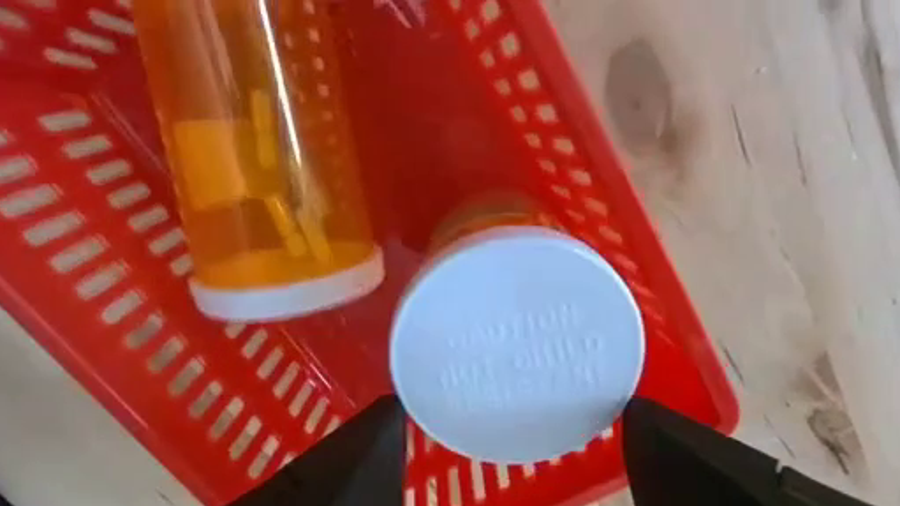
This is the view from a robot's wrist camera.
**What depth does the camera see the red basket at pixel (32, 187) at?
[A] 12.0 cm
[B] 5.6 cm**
A

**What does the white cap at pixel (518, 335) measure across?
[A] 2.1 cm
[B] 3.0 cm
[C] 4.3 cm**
C

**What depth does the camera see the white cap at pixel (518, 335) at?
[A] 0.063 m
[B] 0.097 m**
B

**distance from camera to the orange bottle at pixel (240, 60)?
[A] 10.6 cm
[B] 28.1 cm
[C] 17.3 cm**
A

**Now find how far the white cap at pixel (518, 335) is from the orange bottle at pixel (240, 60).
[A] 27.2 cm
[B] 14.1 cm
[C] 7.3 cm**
C

